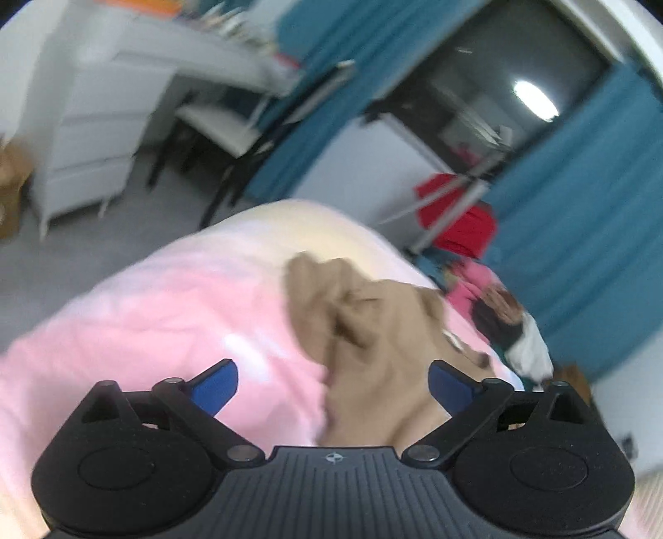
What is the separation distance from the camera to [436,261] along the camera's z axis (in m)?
1.453

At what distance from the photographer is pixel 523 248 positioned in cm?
145.1

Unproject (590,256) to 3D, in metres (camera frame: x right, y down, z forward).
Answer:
(1.439, -0.194, 1.326)

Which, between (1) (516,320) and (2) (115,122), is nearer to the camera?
(2) (115,122)

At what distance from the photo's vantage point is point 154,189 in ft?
3.909

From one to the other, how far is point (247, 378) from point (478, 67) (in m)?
1.924

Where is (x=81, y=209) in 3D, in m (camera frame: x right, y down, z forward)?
(-0.940, -0.301, 0.839)

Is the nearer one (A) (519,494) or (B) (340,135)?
(A) (519,494)

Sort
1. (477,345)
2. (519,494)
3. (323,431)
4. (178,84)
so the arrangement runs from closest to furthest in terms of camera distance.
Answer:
1. (519,494)
2. (323,431)
3. (477,345)
4. (178,84)

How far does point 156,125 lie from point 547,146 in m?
1.931

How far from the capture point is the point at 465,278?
1366mm

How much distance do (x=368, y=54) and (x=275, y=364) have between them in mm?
1575

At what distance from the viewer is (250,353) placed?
246 millimetres

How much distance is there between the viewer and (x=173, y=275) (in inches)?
9.82

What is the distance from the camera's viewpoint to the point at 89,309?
179 millimetres

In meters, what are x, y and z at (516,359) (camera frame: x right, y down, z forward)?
(0.789, 0.301, 1.177)

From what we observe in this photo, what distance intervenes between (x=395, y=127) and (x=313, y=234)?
1.325 meters

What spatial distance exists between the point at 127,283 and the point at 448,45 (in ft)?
6.253

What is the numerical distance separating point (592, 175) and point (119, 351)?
1911 millimetres

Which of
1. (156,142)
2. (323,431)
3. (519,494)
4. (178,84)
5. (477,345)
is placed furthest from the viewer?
(156,142)

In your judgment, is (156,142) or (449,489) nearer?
(449,489)

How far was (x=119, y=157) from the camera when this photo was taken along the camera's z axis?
755mm

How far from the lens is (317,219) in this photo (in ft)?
1.569
